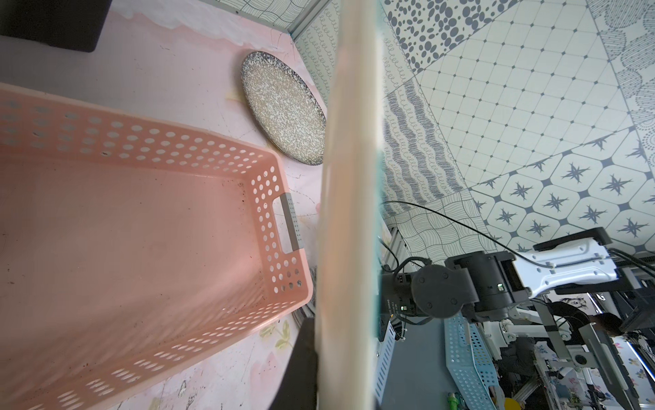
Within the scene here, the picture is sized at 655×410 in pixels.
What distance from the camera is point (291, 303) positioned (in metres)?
0.293

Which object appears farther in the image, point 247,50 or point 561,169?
point 561,169

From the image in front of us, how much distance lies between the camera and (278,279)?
337 millimetres

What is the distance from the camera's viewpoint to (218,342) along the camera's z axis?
0.208 m

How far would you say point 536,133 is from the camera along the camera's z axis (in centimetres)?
59.1

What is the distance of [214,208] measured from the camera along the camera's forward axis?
0.332 meters

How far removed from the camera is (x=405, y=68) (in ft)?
2.240

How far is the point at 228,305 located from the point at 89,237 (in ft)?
0.524

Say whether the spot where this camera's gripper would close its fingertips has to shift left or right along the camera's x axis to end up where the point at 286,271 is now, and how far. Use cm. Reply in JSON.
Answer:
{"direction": "left", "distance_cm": 5.3}

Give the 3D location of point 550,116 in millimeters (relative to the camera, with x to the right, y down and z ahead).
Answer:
(563, -192, 569)

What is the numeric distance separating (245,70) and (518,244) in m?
0.863

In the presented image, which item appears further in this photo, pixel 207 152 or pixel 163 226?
pixel 207 152

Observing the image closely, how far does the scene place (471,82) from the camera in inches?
24.43

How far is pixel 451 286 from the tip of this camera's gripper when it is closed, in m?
0.238

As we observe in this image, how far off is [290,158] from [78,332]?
0.395 meters

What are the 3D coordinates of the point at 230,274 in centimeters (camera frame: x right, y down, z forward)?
(-12.7, 9.5, 31.6)

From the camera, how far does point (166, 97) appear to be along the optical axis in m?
0.338

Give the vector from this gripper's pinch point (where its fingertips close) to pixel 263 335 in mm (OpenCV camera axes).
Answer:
(-85, 129, 230)

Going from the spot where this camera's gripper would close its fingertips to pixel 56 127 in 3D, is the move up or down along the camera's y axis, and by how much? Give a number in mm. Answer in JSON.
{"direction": "up", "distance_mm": 108}

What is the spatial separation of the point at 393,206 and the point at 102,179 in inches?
30.37

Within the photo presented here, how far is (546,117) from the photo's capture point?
1.880 feet

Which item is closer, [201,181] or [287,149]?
[201,181]

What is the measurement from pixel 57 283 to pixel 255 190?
0.746ft

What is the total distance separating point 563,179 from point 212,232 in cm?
82.9

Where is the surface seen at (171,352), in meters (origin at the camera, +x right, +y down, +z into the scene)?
(-0.137, 0.130, 0.208)

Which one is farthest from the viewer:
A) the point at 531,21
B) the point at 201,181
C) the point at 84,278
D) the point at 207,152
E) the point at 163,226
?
the point at 531,21

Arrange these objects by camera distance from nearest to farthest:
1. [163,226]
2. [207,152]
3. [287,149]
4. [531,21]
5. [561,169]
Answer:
[163,226] < [207,152] < [287,149] < [531,21] < [561,169]
